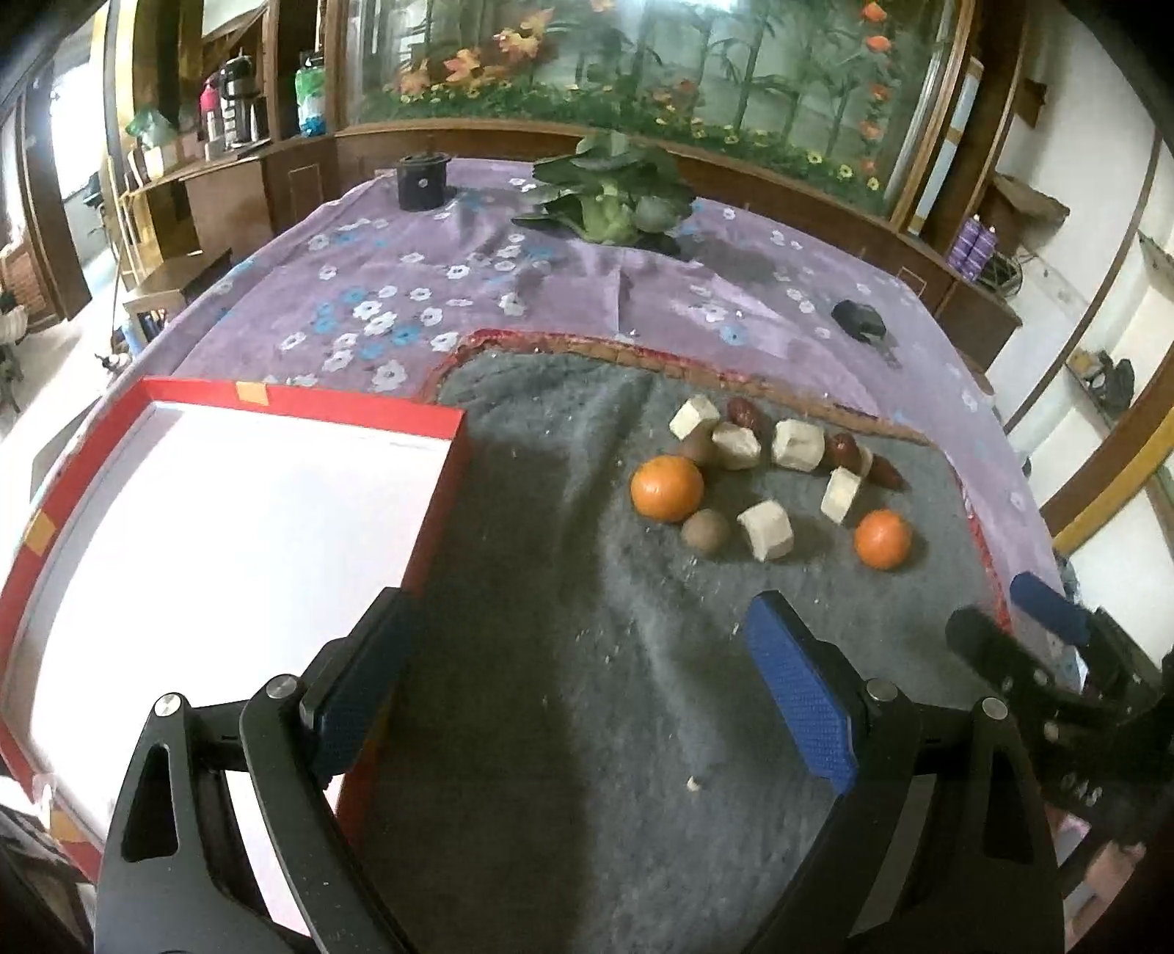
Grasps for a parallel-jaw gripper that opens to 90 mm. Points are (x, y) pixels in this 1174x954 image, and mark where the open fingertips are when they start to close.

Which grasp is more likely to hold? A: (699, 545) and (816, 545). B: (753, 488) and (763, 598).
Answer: B

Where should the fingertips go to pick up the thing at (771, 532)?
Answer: [[737, 509], [782, 571]]

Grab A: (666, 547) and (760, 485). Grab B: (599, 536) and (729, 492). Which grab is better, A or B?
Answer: B

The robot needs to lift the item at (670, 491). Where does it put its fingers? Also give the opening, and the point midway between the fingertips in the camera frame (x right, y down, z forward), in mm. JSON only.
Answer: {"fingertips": [[616, 545], [715, 475]], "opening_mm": 71, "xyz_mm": [42, 13, 211]}

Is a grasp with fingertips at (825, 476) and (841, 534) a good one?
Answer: No

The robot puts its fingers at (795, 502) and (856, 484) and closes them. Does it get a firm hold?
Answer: No

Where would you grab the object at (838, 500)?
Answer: [[810, 500], [856, 503]]

